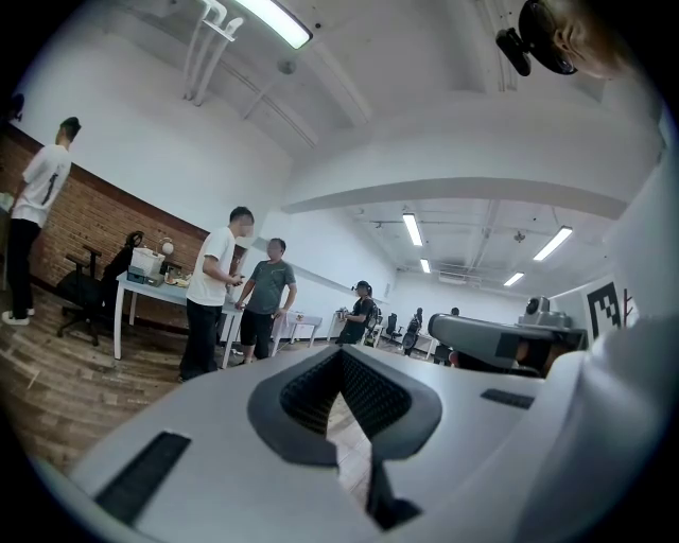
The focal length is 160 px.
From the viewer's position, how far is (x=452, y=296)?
4755 mm

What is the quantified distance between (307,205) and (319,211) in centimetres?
109.6

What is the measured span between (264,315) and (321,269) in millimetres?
1794

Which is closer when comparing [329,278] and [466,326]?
[466,326]

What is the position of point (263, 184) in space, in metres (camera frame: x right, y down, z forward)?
(-1.096, -1.232, 2.035)

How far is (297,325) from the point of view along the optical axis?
10.015ft

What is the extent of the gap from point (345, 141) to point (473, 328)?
2.195m

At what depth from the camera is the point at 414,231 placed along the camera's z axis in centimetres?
293.6

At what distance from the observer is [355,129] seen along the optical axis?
156.7cm

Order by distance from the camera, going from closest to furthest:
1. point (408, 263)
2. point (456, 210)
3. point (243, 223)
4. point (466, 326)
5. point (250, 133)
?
point (466, 326) < point (243, 223) < point (250, 133) < point (456, 210) < point (408, 263)

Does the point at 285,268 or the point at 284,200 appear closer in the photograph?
the point at 285,268

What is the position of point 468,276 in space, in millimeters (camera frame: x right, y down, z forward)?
(4252, 255, 4411)

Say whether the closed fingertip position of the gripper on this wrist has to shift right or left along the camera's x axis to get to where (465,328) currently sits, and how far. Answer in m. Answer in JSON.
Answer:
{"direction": "right", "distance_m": 0.094}

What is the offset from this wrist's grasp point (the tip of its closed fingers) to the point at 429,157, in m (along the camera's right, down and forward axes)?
(0.662, -0.883, 0.844)

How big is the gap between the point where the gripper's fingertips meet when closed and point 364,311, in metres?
2.089

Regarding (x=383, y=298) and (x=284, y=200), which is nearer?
(x=284, y=200)

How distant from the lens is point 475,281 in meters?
4.361

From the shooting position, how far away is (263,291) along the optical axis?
1574 mm

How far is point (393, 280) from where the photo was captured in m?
5.966

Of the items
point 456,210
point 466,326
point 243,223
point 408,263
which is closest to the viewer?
point 466,326

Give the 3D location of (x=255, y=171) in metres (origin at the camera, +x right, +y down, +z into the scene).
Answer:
(-1.182, -1.374, 1.893)

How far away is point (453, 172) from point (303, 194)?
156.1 centimetres

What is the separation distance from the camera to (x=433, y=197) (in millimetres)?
1089

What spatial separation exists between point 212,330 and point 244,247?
134.5cm

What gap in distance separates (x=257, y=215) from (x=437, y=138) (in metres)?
2.273

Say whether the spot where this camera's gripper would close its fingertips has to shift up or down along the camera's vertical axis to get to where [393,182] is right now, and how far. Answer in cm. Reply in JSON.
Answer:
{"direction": "up", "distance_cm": 71.1}

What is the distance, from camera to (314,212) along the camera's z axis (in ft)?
9.256
